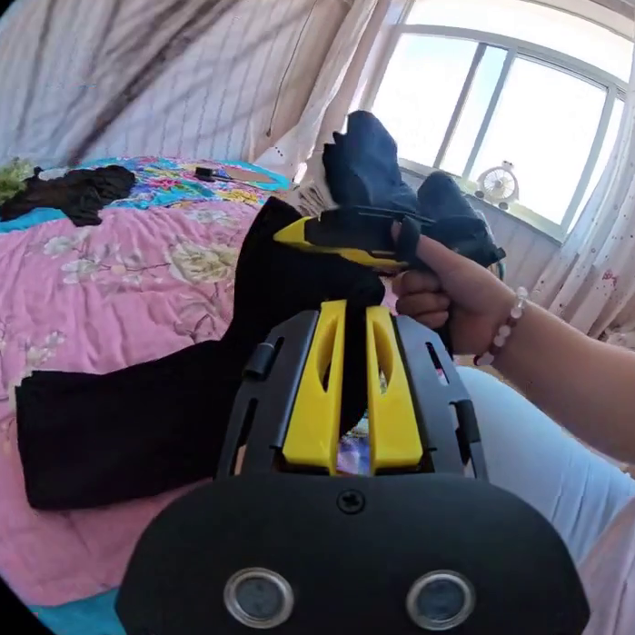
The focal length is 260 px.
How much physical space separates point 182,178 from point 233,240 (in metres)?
0.916

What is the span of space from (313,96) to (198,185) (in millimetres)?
1831

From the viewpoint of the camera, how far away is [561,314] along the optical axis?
1.301 meters

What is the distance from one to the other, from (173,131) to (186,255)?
194.6 centimetres

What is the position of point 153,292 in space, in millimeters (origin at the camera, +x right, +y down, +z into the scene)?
(-366, -51, 513)

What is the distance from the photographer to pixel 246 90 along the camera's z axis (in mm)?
1793

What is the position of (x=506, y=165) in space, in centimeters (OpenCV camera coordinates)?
(145.4, -120.4, 142.7)

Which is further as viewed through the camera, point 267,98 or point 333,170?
point 267,98

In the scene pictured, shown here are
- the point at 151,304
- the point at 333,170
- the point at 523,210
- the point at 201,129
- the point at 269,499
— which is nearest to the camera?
the point at 269,499

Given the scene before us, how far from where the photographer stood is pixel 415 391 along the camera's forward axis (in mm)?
77

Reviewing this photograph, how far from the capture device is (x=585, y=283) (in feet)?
3.710

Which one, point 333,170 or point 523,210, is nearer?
point 333,170

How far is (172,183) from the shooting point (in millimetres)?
1174

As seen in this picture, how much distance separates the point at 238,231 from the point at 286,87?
2.327 meters

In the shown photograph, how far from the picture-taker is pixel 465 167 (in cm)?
170.9

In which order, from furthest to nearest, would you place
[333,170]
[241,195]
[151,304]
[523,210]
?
[523,210] > [241,195] > [333,170] > [151,304]

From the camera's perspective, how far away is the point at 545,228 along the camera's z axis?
56.61 inches

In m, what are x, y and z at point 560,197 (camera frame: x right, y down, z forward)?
(1.919, -0.963, 1.297)

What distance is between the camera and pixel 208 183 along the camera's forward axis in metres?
1.317

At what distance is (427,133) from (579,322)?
2.095m

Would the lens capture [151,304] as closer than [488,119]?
Yes

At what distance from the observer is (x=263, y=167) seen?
222.2cm

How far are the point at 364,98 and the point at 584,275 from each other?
264.6 centimetres
